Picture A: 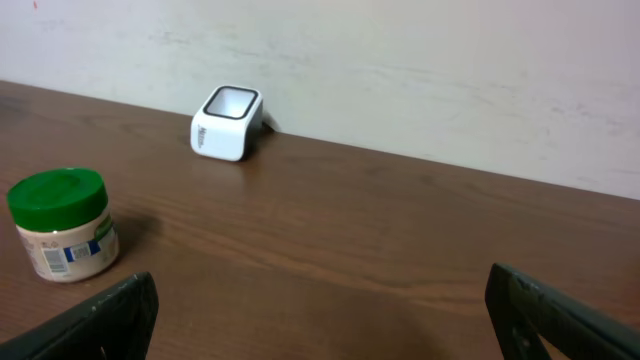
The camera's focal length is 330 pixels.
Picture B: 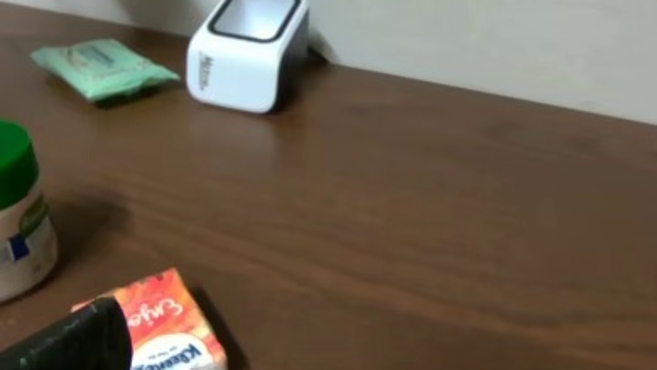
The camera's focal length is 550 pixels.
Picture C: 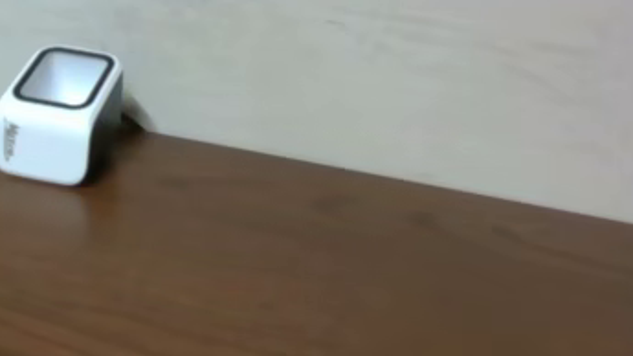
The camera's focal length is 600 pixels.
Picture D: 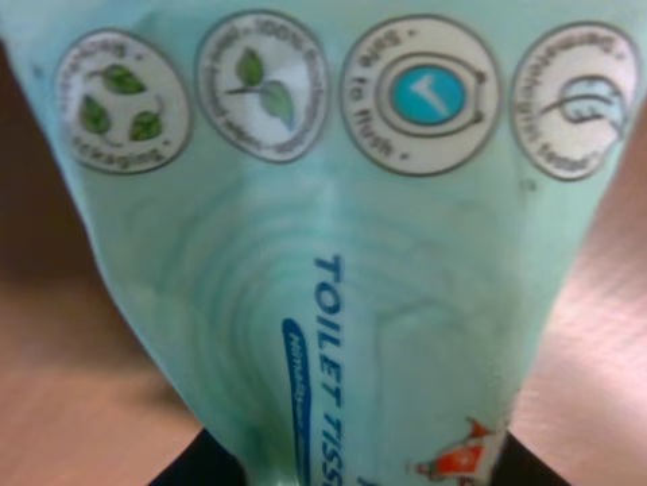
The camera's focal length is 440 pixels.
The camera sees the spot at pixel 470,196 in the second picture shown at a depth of forty-two centimetres.
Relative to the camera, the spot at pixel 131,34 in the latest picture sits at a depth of seven centimetres.
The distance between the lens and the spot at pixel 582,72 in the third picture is fifty-eight centimetres.
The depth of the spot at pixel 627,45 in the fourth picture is seven centimetres.
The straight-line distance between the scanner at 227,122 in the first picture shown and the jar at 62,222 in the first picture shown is twenty-seven centimetres.
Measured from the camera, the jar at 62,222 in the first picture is twenty-six centimetres away.
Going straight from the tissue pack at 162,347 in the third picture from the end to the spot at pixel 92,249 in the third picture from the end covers thirteen centimetres.
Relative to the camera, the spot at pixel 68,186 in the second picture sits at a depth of forty-one centimetres.
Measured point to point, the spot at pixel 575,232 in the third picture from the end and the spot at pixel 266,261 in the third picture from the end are twenty-two centimetres apart.
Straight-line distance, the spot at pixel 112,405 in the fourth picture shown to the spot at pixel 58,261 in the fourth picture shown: three centimetres.
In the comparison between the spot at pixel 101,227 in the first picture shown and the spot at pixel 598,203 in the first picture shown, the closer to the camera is the spot at pixel 101,227 in the first picture shown.
